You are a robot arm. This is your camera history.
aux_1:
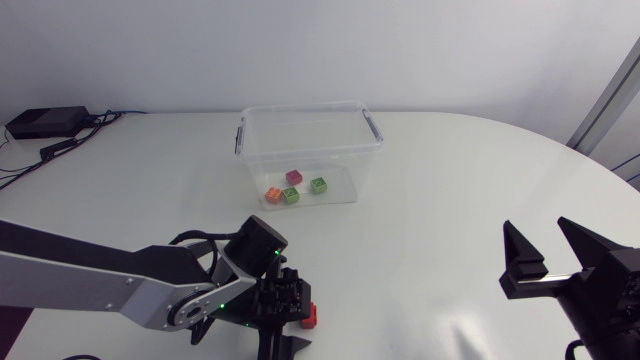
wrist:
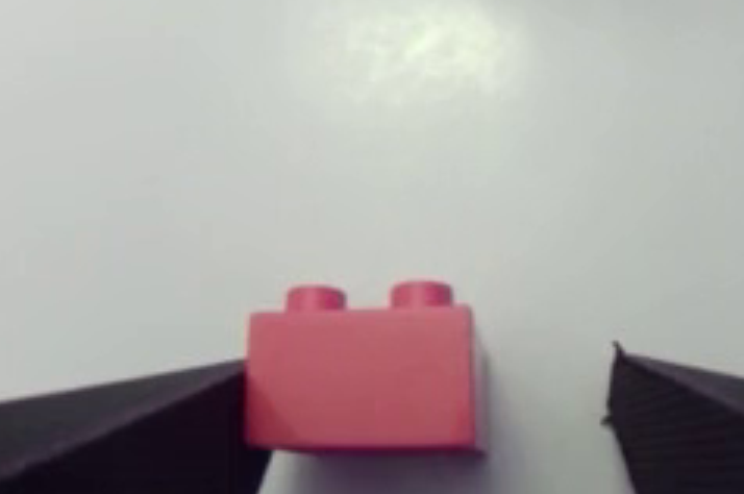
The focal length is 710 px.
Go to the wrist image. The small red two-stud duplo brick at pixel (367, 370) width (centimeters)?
2.0 cm.
